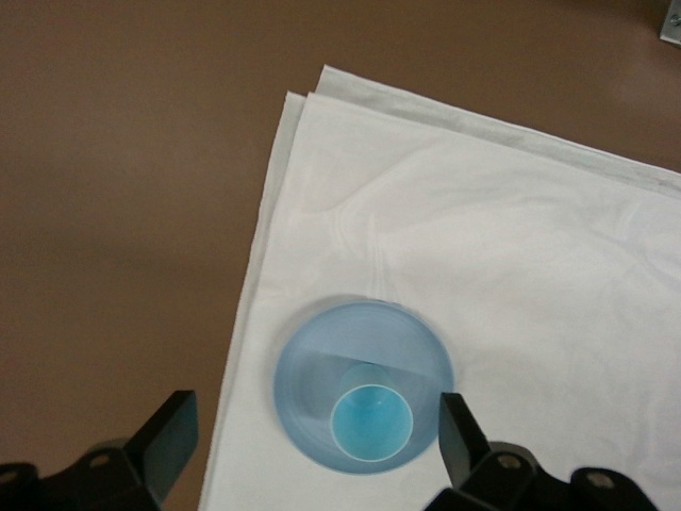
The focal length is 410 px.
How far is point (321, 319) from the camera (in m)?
0.46
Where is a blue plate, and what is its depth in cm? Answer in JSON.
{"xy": [318, 362], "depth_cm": 46.1}
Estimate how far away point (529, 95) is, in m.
0.44
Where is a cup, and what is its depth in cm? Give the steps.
Pixel: (370, 425)
Edge pixels: (342, 378), (393, 455)
Span in pixels = sqrt((393 - 342)^2 + (455 - 378)^2) = 92 px
True span: about 9.8 cm
Depth = focal length * true span / span in pixels = 410 * 9.8 / 92 = 43.7 cm
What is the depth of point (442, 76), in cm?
43.8
